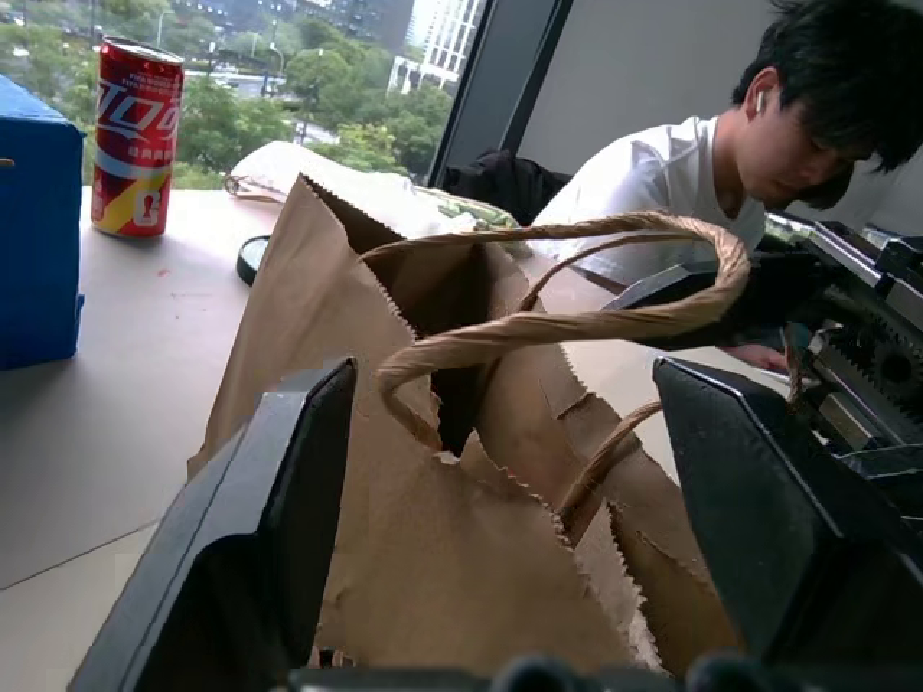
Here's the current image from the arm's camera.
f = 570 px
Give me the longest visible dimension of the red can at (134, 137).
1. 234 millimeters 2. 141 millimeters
2
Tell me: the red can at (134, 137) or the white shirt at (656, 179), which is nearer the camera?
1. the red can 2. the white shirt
1
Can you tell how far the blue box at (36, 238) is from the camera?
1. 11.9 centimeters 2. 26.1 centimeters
2
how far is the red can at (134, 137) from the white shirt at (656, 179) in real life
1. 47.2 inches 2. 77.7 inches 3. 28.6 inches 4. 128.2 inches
3
